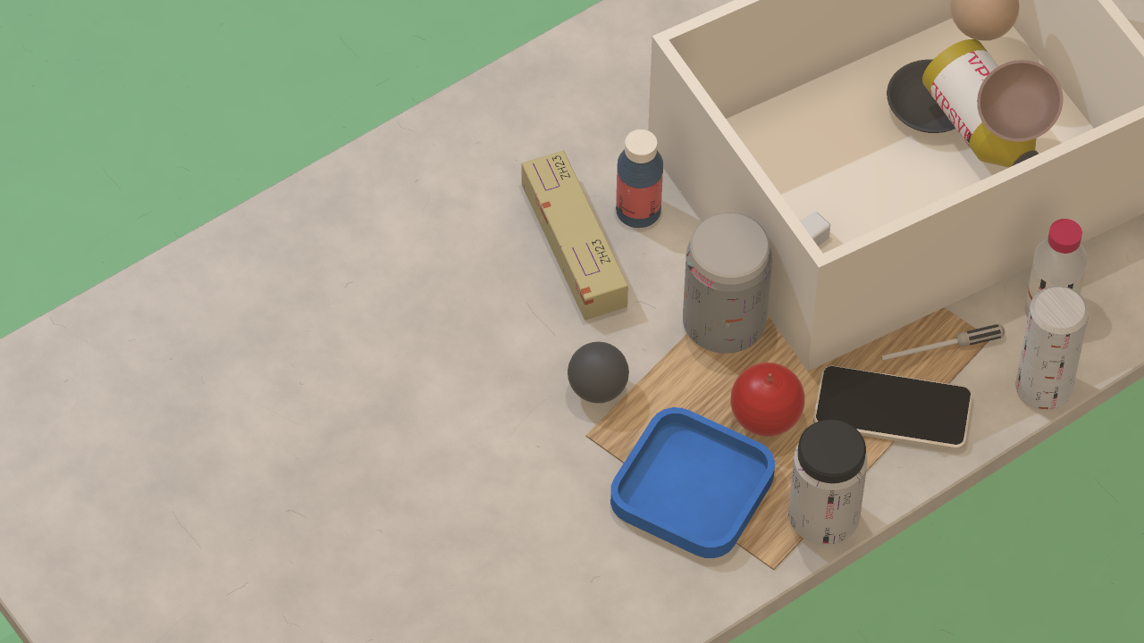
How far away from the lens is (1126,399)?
440.4cm

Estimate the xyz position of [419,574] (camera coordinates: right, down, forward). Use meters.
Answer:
(-0.137, 0.228, 3.484)

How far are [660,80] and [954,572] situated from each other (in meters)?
0.878

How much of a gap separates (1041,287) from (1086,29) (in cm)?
27.1

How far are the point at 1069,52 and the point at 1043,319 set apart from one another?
0.371 metres

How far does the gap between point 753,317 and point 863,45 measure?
1.195 ft

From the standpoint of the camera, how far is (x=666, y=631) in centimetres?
345.4

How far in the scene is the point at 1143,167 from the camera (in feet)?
11.941

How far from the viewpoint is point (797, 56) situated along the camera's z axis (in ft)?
12.296

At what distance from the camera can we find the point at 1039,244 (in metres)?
3.579

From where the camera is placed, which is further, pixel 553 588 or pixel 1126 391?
pixel 1126 391

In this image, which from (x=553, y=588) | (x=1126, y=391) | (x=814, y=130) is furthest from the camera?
(x=1126, y=391)

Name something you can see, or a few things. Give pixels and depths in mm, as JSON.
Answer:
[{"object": "ball", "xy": [598, 372], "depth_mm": 3542}, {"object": "tray", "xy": [693, 482], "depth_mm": 3535}]

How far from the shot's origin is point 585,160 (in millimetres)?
3745

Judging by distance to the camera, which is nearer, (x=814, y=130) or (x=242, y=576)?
(x=242, y=576)

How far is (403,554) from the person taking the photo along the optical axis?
349.6 cm

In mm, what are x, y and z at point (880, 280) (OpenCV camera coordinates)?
(282, -37, 3545)

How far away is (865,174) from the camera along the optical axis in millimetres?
3731
